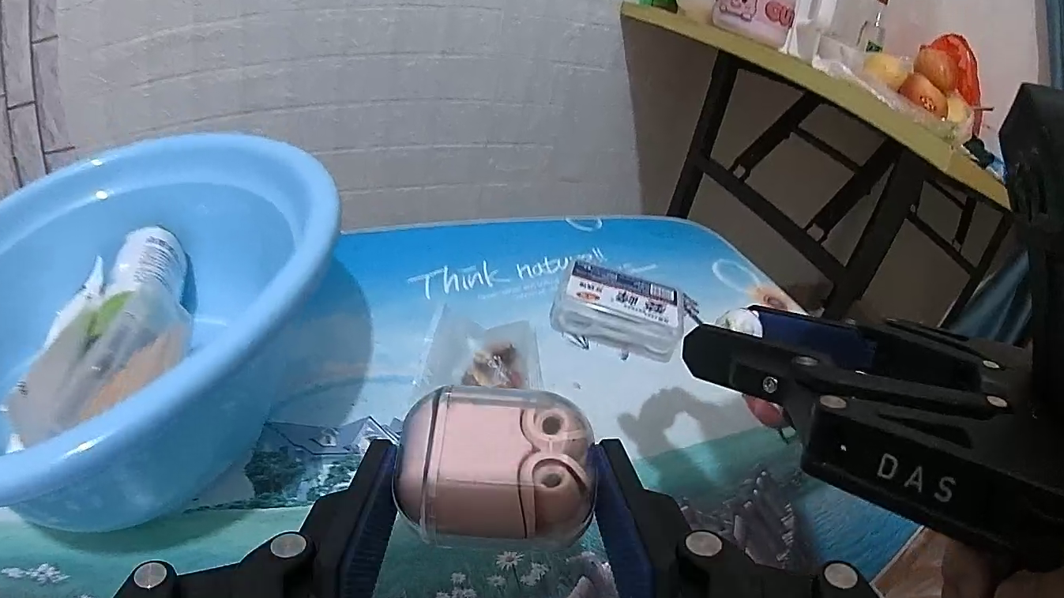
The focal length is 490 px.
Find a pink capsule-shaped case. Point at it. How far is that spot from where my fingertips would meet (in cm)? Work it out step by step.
Where the fingertips would meet: at (495, 453), depth ≈ 13.1 cm
Pink capsule-shaped case: at (490, 462), depth ≈ 10.4 cm
Forward = object depth − fingertip depth = 10.4 − 13.1 = -2.7 cm
Right of the fingertips ≈ -0.1 cm
Down from the fingertips ≈ -0.5 cm
Total distance = √(forward² + right² + down²) = √((-2.7)² + (-0.1)² + (-0.5)²) = 2.7 cm
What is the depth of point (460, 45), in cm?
64.9
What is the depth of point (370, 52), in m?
0.61
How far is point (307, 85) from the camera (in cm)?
61.8
